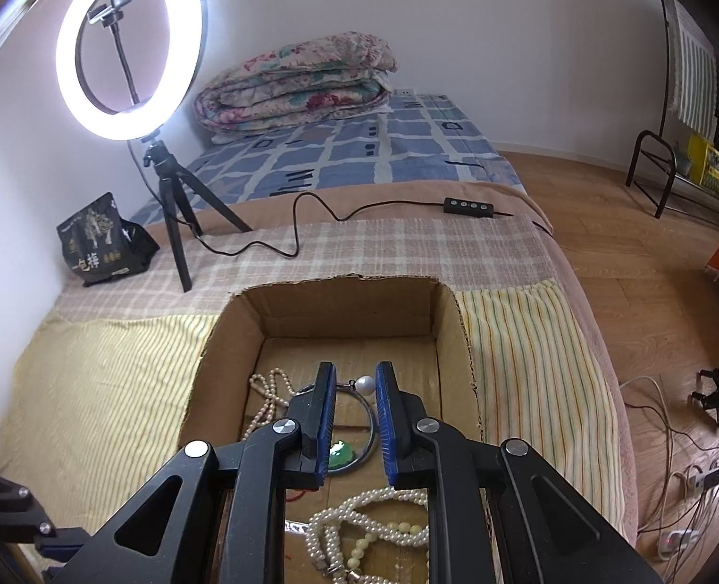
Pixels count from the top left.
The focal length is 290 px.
What depth does the camera see the spot at pixel column 535, row 317 at in mm? Tell me briefly.
Answer: Somewhere near 227 millimeters.
Okay, the spot at pixel column 508, row 311 versus the spot at pixel column 164, row 246: which one's closer to the camera? Answer in a sentence.
Answer: The spot at pixel column 508, row 311 is nearer.
Estimate the camera's range to the spot at pixel column 436, row 208. Use mm. Answer in a sentence.
Answer: I'd say 376 millimeters.
